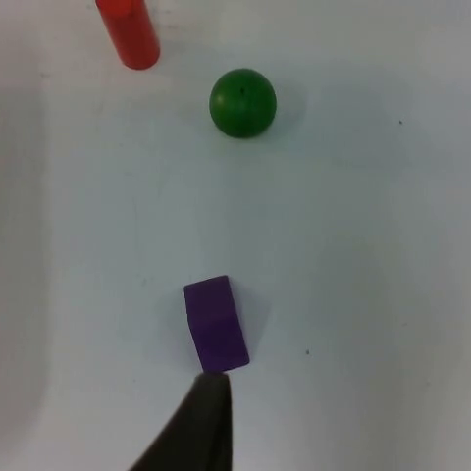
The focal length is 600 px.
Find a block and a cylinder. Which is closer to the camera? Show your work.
Block: pixel (216, 325), depth ~ 34.4 cm
Cylinder: pixel (129, 33), depth ~ 38.7 cm
Comparison: 34.4 < 38.7
Answer: block
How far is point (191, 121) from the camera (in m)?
0.414
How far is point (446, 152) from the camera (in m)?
0.402
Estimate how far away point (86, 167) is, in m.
0.408
